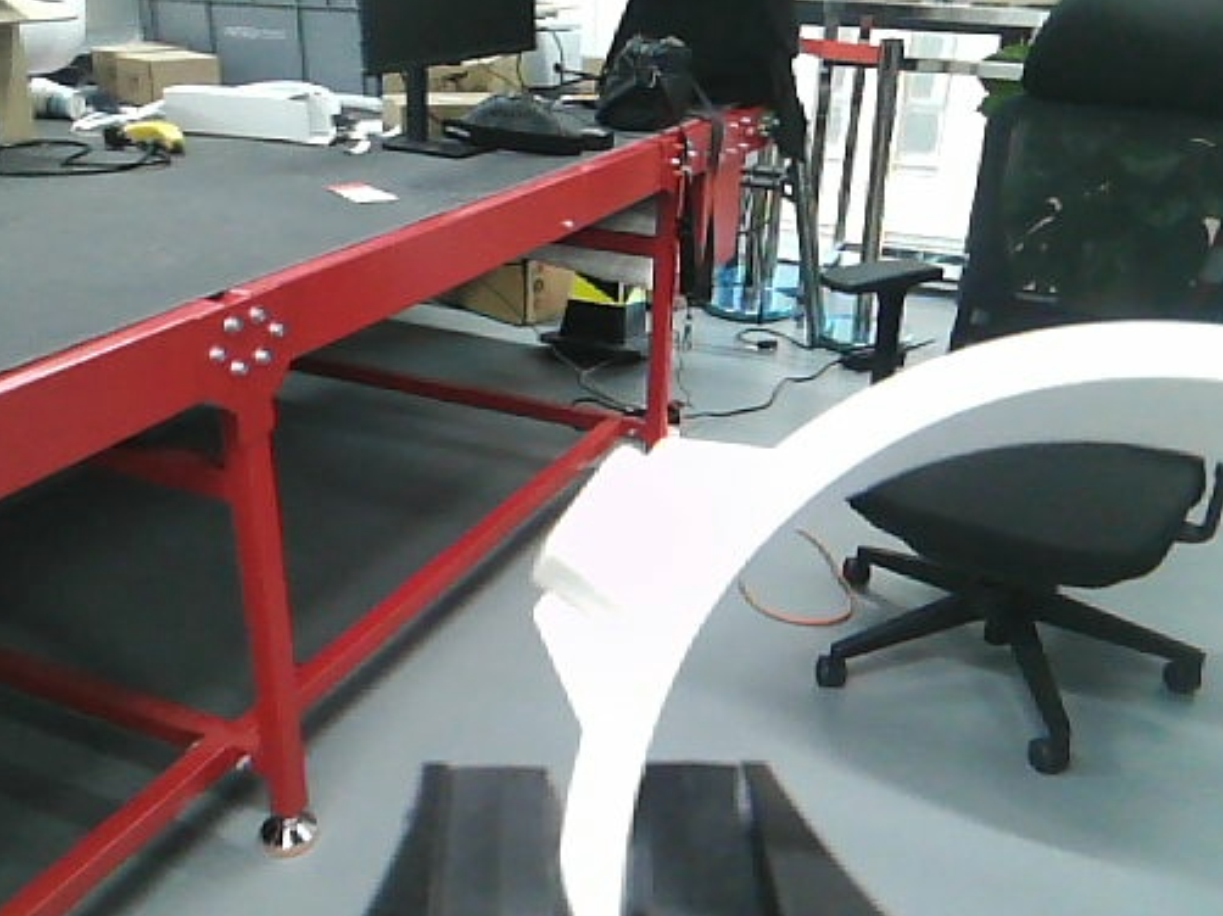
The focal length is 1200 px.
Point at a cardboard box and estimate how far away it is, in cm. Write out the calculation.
Location: (147, 71)
Edge pixels: (114, 80), (219, 71)
Size in pixels = sqrt((219 - 114)**2 + (80 - 71)**2) = 105 px
Physical size ~ 20.6 cm
Depth = focal length * physical size / size in pixels = 1200 * 20.6 / 105 = 235.4 cm
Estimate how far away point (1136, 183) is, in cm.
192.9
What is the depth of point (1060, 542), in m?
1.656
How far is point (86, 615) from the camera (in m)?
2.143
